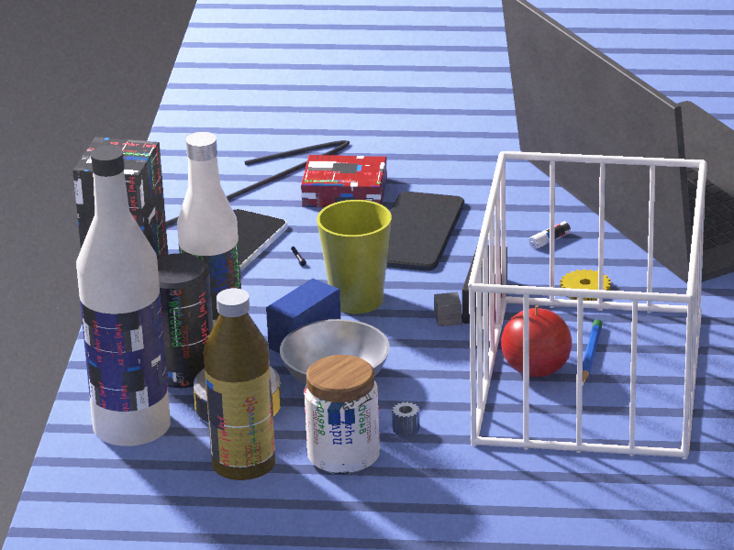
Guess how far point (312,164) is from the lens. Approx. 3.01 m.
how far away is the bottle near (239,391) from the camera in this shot Approx. 2.48 m.
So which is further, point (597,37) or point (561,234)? Point (597,37).
